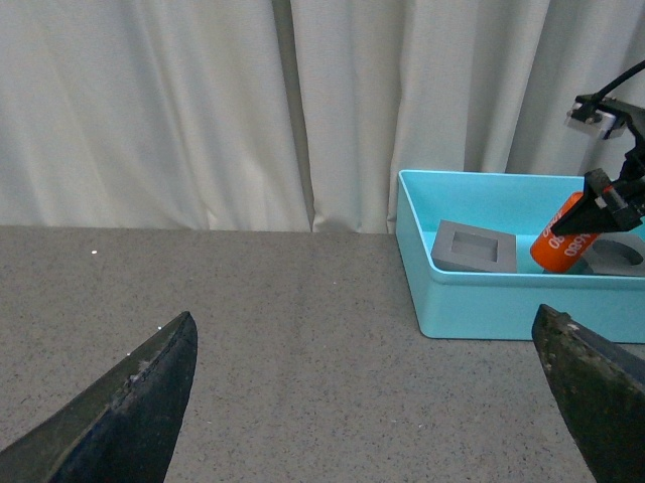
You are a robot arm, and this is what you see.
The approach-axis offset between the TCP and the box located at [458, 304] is 25.1 centimetres.
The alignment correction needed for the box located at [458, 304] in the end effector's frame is 13.1 centimetres to the right and 19.2 centimetres down.
